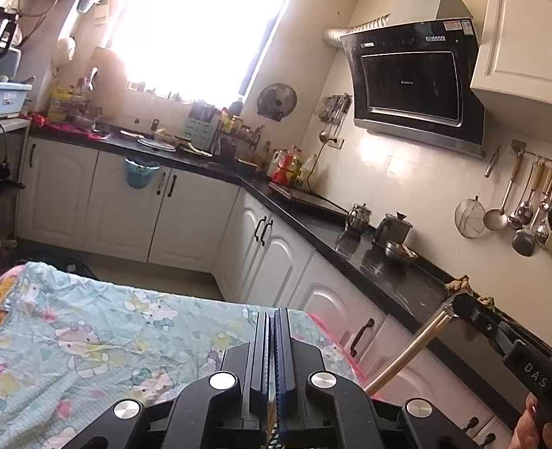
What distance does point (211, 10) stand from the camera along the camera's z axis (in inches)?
71.96

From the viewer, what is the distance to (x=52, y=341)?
37.5cm

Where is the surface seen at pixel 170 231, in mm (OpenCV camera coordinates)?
(-600, 36, 1661)

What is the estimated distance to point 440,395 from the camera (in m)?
0.522

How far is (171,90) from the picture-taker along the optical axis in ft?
6.288

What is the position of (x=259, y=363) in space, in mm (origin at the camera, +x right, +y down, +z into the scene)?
(-5, 43, 88)

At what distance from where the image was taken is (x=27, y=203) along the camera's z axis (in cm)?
123.2

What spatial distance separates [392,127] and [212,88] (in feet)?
4.279

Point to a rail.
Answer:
(548, 159)

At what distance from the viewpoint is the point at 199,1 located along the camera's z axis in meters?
1.764

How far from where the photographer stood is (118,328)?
0.481 m

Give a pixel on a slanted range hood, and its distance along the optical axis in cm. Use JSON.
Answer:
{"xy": [414, 84], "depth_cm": 122.4}

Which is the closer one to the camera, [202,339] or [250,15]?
[202,339]

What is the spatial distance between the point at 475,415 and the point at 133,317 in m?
0.732

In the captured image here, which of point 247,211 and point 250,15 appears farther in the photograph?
point 250,15

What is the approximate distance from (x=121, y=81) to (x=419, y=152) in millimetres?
1836

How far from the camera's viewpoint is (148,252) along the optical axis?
5.444ft

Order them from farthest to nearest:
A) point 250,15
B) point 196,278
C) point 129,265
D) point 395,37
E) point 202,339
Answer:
point 250,15, point 196,278, point 129,265, point 395,37, point 202,339

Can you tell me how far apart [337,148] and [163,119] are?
119.6cm
